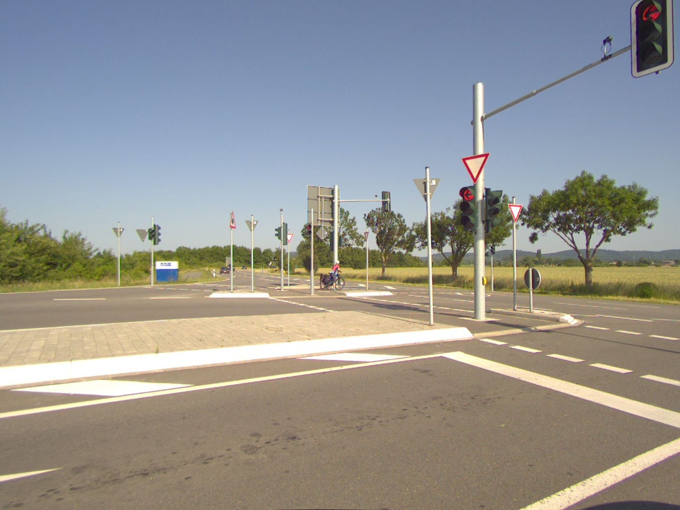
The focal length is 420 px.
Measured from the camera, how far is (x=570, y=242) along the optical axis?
1376 inches

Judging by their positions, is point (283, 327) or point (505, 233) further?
point (505, 233)

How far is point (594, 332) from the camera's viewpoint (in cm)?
897

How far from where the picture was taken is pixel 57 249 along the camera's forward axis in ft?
109

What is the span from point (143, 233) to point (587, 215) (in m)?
35.9

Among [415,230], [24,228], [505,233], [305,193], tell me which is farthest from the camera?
[415,230]

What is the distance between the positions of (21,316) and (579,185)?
118ft

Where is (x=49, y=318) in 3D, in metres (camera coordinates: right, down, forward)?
(-6.54, 1.36, 9.17)

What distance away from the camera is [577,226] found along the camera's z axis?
38.5m

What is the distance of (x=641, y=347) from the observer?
754cm

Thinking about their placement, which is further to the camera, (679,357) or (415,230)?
(415,230)

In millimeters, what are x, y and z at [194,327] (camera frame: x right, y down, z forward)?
(-2658, 1274, 7516)

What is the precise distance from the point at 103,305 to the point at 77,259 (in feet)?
93.4

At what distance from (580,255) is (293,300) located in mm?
28996

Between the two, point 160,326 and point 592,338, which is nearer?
point 160,326

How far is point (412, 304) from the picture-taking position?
14184mm

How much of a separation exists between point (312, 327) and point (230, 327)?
152 centimetres

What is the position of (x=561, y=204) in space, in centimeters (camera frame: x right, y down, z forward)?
(1715, -376, 3315)

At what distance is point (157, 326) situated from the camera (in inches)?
300

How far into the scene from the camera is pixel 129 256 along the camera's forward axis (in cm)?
5002

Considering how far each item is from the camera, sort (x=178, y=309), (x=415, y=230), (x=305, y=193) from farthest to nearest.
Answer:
(x=415, y=230), (x=305, y=193), (x=178, y=309)

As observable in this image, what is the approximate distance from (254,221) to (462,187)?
1001 centimetres

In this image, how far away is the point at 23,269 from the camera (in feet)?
96.4
